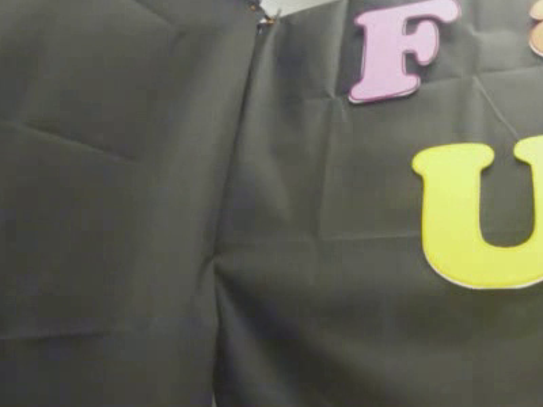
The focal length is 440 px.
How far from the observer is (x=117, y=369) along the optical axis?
81.7 cm

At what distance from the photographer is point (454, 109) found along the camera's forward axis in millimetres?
907

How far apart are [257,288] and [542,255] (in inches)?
25.61

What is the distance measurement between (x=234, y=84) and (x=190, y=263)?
65.7 centimetres

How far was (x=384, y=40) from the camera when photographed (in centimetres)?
114.8

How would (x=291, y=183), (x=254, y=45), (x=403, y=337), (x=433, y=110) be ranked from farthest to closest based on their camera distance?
(x=254, y=45) → (x=291, y=183) → (x=433, y=110) → (x=403, y=337)

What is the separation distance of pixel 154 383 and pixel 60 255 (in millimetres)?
356

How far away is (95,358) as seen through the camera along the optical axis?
794 millimetres

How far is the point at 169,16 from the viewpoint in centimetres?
119.7

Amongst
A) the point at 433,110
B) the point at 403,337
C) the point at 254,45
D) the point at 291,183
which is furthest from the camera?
the point at 254,45

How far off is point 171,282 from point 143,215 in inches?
7.29

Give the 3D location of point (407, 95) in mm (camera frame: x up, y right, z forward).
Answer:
(309, 319, 1008)

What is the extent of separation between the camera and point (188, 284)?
1008 mm

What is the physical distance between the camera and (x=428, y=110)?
0.946 metres

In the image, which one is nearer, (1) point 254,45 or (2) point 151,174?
(2) point 151,174

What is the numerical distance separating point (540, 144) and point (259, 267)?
0.717 meters

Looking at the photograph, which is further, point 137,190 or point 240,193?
point 240,193

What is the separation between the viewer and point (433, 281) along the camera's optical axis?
787 millimetres

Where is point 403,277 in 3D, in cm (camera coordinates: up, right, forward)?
(-16.9, 26.2, 82.7)

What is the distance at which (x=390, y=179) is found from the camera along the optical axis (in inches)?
36.39

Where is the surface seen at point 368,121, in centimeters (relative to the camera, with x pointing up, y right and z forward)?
(23.1, 22.8, 103.4)

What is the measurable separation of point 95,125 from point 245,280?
1.826 ft

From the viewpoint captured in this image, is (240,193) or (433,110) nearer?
(433,110)
